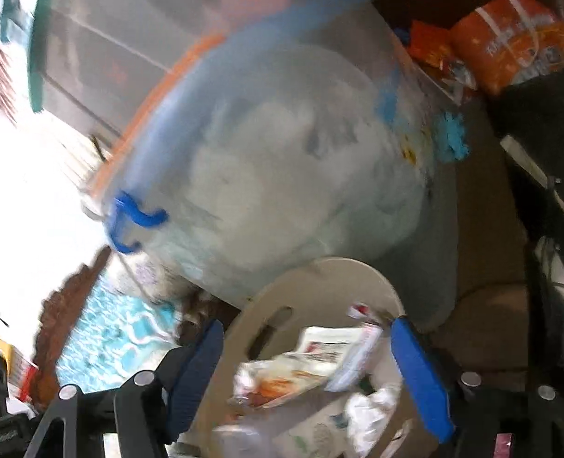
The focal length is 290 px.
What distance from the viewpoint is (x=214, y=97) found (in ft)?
0.555

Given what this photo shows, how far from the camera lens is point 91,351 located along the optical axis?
4.483ft

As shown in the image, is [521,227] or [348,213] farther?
[521,227]

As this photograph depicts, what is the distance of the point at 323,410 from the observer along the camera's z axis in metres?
0.162

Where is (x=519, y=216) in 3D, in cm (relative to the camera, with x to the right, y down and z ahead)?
(35.3, -2.8, 31.9)

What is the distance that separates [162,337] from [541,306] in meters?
0.712

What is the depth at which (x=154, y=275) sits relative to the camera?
521 millimetres

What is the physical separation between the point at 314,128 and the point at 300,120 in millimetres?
11

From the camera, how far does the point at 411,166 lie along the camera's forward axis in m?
0.263

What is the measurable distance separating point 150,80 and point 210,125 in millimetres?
144

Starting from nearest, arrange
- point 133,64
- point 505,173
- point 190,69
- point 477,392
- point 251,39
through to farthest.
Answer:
point 477,392 → point 251,39 → point 190,69 → point 133,64 → point 505,173

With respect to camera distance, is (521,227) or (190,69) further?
(521,227)

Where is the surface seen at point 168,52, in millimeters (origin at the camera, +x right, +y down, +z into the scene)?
(-112, -172, 223)

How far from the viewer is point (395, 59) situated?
0.341 metres

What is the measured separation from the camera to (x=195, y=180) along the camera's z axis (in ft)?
0.739

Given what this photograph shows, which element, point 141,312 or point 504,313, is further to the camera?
point 141,312

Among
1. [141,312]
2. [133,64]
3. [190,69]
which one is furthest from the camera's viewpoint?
[141,312]

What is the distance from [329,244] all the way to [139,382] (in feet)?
0.667

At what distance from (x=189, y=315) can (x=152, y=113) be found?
1.633 ft

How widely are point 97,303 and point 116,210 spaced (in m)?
2.010

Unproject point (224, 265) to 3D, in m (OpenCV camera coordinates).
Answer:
(-0.070, 0.043, 0.337)

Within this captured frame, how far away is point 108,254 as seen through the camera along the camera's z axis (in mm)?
2122

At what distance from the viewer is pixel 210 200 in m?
0.240
